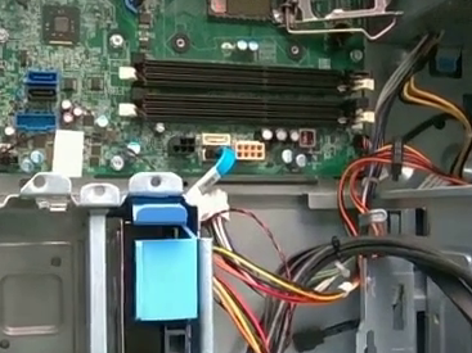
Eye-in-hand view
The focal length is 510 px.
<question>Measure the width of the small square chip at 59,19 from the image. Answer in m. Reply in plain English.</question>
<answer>The small square chip at 59,19 has a width of 0.021 meters.</answer>
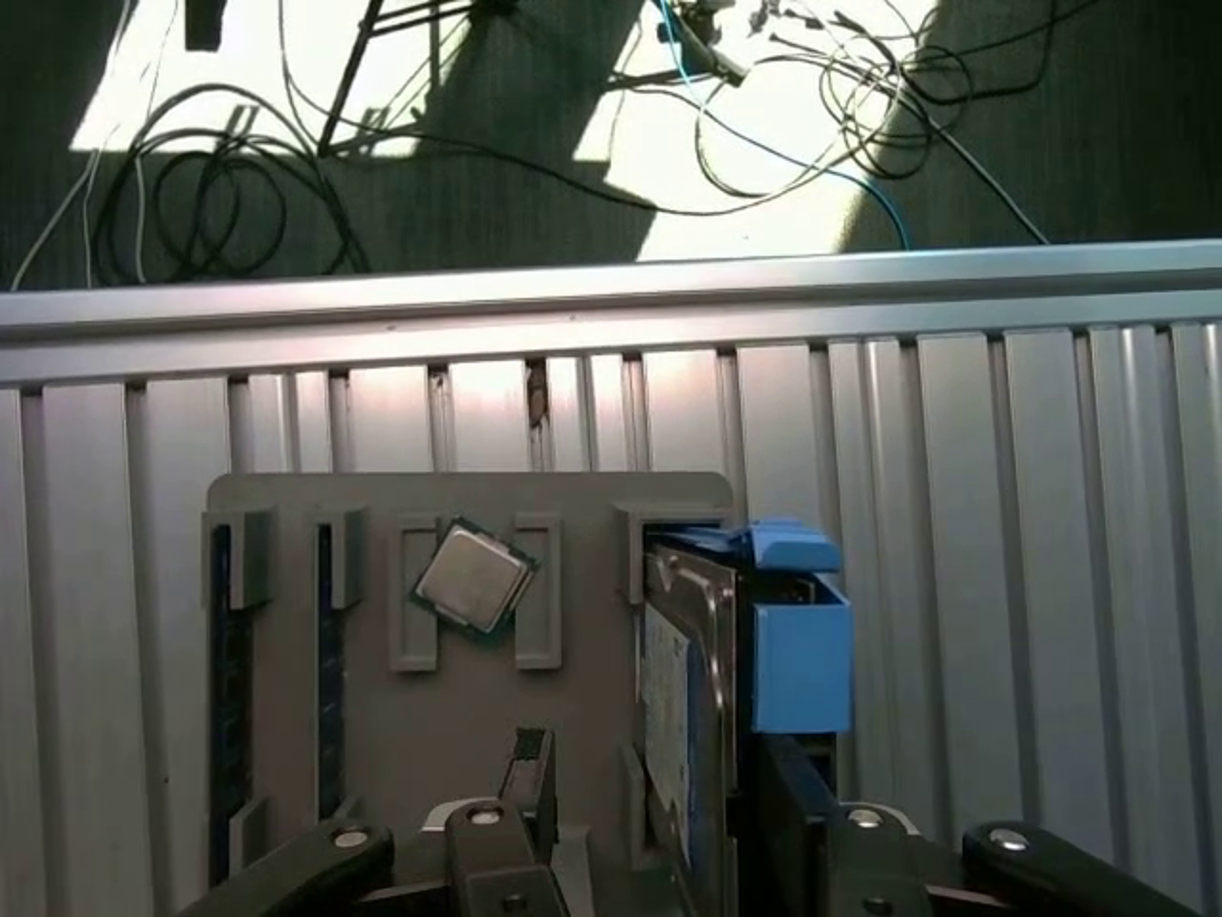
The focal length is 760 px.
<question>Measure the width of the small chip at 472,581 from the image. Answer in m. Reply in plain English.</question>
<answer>The small chip at 472,581 has a width of 0.035 meters.</answer>
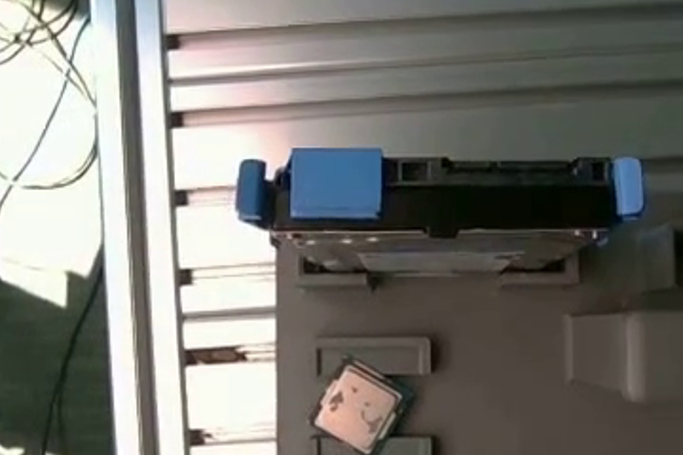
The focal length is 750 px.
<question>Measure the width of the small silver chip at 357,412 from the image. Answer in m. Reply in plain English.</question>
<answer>The small silver chip at 357,412 has a width of 0.036 meters.</answer>
